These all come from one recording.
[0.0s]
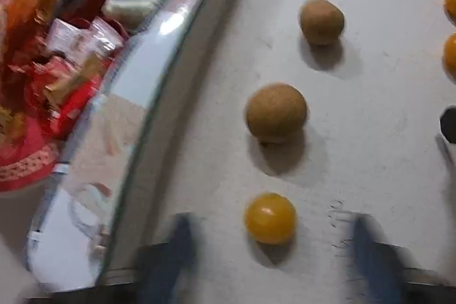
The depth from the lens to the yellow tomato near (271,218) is 11.1 cm.
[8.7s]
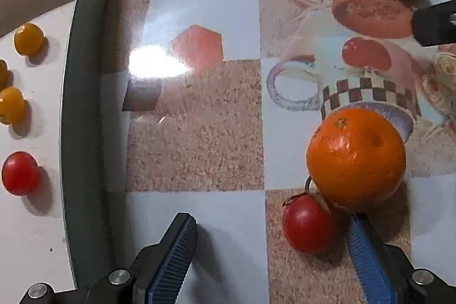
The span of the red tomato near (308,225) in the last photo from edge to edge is 2.4 cm.
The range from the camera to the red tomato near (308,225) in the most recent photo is 10.6 cm.
